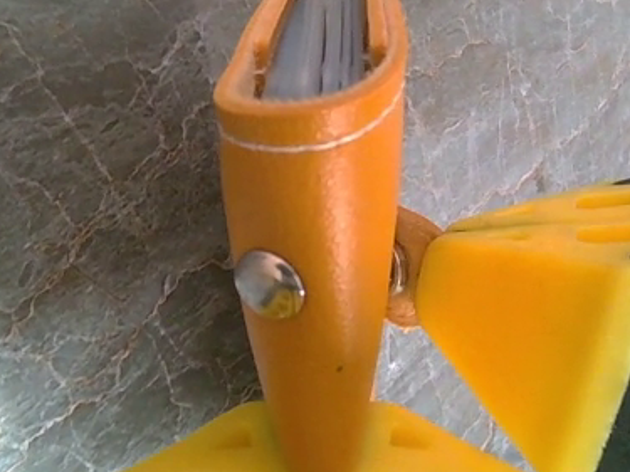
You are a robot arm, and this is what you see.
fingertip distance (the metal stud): 4.9 cm
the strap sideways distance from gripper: right: 1.4 cm
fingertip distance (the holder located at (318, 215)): 5.4 cm
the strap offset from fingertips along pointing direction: 2.4 cm
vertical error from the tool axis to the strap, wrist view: up: 1.3 cm
